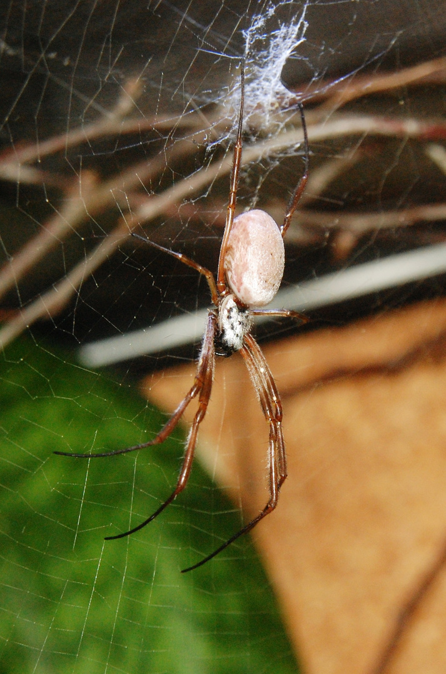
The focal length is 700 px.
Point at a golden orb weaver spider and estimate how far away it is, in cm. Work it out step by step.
Position in the image: (233, 329)
Opposite edges: (193, 568), (242, 70)
Size in the image = √((242 - 193)² + (568 - 70)²) = 500 px
Physical size ≈ 10.3 cm
Depth = focal length × physical size / size in the image = 700 × 10.3 / 500 = 14.4 cm
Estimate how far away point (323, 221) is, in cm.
21.0
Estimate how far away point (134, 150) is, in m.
0.137
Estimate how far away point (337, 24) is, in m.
0.158
